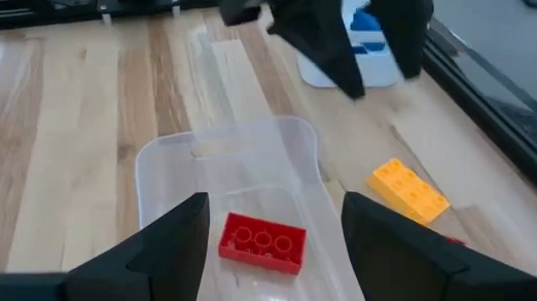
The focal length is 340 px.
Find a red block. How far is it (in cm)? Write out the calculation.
Position in the image: (262, 242)
Edge pixels: (222, 234), (304, 252)
Size in the image = sqrt((304 - 222)^2 + (252 - 234)^2) = 84 px
Physical size ≈ 6.6 cm
Depth = focal length * physical size / size in the image = 340 * 6.6 / 84 = 26.7 cm
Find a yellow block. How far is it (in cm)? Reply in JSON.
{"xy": [410, 195], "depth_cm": 30.2}
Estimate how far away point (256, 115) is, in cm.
39.2
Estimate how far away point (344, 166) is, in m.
0.346
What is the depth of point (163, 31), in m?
0.510
